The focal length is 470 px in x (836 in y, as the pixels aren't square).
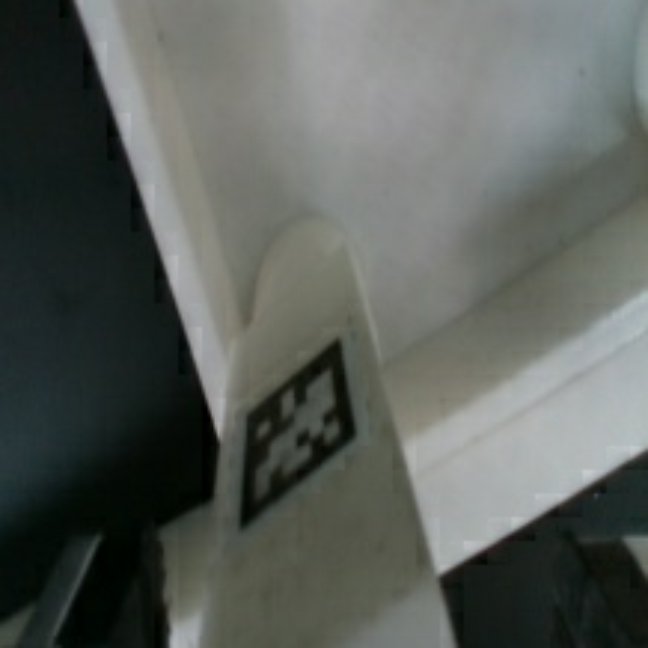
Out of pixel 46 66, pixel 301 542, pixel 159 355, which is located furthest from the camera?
pixel 159 355

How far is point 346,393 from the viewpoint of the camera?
82 mm

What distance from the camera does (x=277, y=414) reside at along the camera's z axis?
0.089 metres

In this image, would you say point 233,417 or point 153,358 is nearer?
point 233,417

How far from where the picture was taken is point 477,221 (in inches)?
5.48

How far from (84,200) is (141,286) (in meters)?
0.019

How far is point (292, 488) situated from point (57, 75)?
0.306ft

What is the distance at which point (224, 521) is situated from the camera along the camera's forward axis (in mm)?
79

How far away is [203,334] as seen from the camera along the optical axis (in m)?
0.112

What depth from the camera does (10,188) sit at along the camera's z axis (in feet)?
0.413

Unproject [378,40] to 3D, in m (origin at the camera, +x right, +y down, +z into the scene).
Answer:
(0.015, -0.043, 0.125)

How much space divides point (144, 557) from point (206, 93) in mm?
72

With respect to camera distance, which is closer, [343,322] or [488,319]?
[343,322]

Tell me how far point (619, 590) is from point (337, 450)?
0.044 metres

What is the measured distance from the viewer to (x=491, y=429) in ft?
0.407

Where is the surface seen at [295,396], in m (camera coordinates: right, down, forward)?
(-0.005, 0.008, 0.089)

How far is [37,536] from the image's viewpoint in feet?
0.494

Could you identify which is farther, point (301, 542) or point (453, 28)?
point (453, 28)

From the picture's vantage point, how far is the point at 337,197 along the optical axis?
13.4cm

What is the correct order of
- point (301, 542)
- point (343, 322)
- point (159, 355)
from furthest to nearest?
point (159, 355) > point (343, 322) > point (301, 542)

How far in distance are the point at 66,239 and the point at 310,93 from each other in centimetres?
7.1

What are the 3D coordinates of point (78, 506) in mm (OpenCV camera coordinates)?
(-77, 33, 149)

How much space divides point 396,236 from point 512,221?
35mm
